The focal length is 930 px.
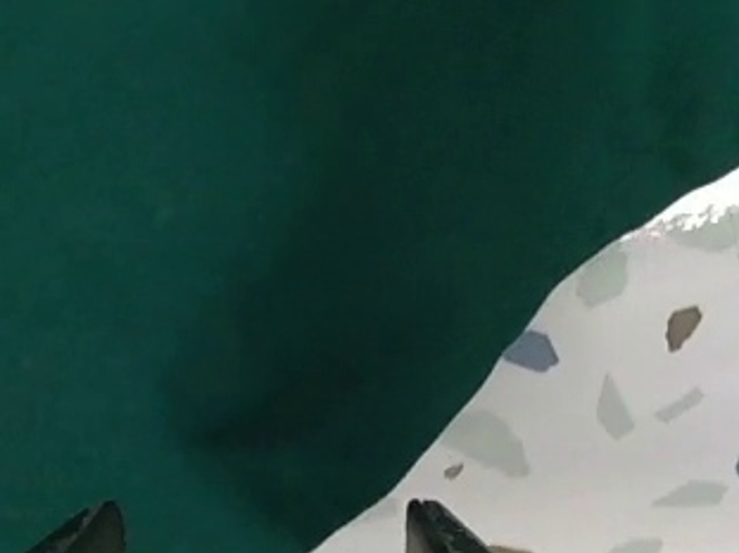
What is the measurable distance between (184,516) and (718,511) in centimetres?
12.0

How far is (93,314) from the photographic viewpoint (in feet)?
0.522

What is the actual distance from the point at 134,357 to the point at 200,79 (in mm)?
50

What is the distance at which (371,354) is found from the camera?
0.162 m

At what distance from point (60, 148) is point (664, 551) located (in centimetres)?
15.9

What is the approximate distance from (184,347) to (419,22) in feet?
0.215

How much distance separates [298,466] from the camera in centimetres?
16.7

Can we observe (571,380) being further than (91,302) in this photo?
Yes

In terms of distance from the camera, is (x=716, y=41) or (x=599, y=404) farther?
(x=599, y=404)

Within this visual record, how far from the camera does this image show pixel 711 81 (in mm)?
176

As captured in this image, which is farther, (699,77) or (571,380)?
(571,380)

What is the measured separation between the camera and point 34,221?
15.5 centimetres

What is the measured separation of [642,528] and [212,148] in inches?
5.29

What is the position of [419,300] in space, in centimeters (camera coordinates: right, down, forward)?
(0.8, 0.4, 15.9)

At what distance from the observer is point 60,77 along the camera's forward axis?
147mm

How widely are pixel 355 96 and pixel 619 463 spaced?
110 millimetres

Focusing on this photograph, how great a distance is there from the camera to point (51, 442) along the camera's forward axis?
0.556 ft

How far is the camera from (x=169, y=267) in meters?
0.155

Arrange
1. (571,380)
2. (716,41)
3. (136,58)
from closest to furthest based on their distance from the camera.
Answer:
1. (136,58)
2. (716,41)
3. (571,380)

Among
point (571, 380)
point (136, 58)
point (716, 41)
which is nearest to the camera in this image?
point (136, 58)

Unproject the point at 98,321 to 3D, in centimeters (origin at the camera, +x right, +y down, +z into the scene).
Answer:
(-4.7, 0.8, 15.9)

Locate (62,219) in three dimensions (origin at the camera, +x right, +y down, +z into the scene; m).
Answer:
(-0.051, -0.009, 0.154)

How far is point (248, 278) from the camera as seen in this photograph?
0.505 ft
